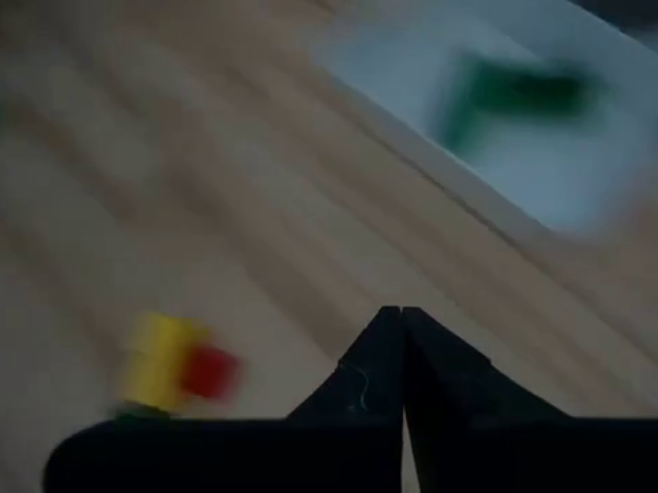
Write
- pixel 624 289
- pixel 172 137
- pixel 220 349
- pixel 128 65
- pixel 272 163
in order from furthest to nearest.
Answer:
pixel 128 65 > pixel 172 137 > pixel 272 163 > pixel 220 349 > pixel 624 289

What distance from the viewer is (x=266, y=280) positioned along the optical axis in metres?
0.344

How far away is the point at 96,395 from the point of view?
35.7 centimetres

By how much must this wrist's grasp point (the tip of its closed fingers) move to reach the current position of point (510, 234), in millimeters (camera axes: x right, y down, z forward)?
(109, -27, 197)

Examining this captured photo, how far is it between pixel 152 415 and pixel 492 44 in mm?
379

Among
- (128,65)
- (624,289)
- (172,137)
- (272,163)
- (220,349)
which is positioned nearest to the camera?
(624,289)

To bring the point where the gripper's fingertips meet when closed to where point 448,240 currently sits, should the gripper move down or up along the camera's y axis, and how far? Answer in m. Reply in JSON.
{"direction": "up", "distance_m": 0.023}

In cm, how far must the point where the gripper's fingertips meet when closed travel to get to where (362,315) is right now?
21.3

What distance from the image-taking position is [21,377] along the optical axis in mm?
377

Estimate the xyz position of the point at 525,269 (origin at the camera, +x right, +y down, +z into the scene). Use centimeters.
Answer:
(13.6, 1.6, 29.8)

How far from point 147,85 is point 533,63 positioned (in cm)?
33.0

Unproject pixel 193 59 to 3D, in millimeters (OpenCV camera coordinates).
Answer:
(-121, -168, 409)

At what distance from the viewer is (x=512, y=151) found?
315 millimetres

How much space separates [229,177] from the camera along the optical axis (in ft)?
1.220

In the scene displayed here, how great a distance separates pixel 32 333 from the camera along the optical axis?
38.4 centimetres

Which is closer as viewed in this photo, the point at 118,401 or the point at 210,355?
the point at 210,355

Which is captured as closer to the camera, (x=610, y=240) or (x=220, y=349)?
(x=610, y=240)

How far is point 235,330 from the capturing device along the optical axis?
0.341m

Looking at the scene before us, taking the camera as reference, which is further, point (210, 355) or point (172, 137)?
point (172, 137)

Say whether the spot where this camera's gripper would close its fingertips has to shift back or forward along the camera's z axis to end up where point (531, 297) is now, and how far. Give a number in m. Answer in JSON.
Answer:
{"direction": "forward", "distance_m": 0.185}

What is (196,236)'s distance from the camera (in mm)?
367

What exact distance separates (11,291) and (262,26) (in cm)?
31.6

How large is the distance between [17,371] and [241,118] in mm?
278

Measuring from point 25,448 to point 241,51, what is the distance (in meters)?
0.369

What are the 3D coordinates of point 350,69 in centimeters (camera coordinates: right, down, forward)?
(1.8, -14.6, 36.7)

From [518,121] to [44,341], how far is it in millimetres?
412

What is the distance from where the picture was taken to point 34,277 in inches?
15.62
